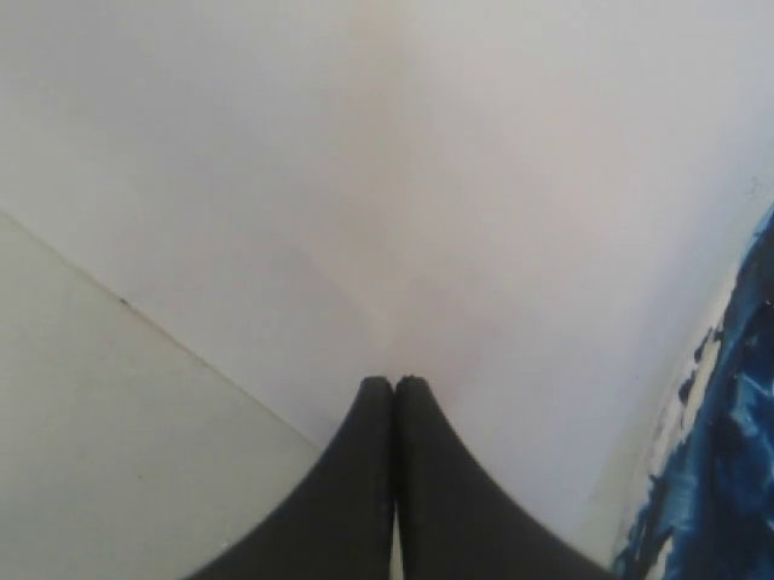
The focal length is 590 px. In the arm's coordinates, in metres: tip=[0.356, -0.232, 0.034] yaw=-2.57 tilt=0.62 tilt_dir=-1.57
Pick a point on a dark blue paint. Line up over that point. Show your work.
Dark blue paint: pixel (710, 504)
Where the gripper would land: (373, 416)
Gap right in the picture ≈ 0.088 m
Gap up in the picture ≈ -0.024 m
Picture right, in the arm's axes = (cos(yaw), sin(yaw)) = (cos(-2.57), sin(-2.57)) = (-0.841, -0.541)
Picture up, in the arm's axes = (-sin(yaw), cos(yaw)) = (0.541, -0.841)
Move = gap right × picture right + gap up × picture up = 0.088 × (-0.841, -0.541) + (-0.024) × (0.541, -0.841) = (-0.087, -0.027) m
Target = tip + move = (0.356, -0.232) + (-0.087, -0.027) = (0.269, -0.259) m
Length of the move = √((-0.087)² + (-0.027)²) = 0.091 m
Lined up before moving (within 0.02 m)? 0.091 ≥ 0.02, so no
